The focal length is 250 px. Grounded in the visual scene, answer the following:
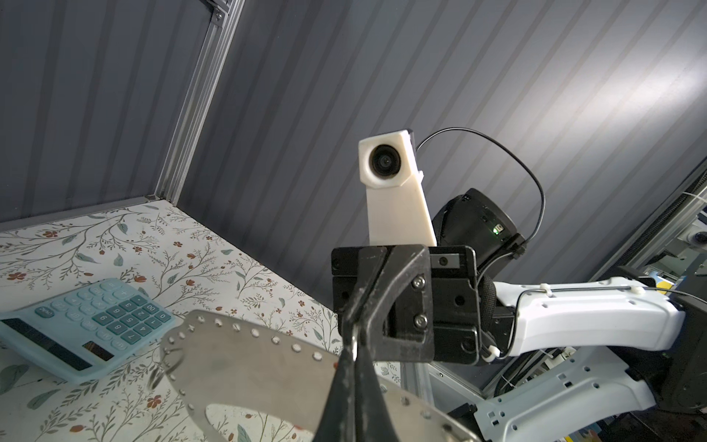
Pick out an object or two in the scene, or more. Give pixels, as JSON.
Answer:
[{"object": "grey plate", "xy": [249, 364]}]

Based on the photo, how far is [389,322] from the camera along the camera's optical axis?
6.01 inches

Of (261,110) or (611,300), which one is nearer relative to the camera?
(611,300)

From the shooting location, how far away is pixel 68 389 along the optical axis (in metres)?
0.275

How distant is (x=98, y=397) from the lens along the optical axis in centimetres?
28.3

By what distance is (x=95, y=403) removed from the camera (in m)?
0.278

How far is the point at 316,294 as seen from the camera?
2.265 ft

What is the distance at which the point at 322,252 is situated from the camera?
657 mm

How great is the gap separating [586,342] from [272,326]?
477mm

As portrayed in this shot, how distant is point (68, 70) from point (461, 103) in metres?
0.676

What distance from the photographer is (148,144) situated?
1.831 feet

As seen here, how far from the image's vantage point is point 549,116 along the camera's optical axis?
0.514 m

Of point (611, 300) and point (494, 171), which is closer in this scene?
point (611, 300)

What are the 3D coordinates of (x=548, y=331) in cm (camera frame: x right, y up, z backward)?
(20.9, -11.0, -26.6)

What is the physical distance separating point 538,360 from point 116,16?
106.9 centimetres

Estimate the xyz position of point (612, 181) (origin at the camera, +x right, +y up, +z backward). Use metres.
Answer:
(0.549, 0.080, -0.527)

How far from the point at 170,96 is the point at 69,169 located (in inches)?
8.81

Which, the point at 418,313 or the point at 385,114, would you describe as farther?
the point at 385,114
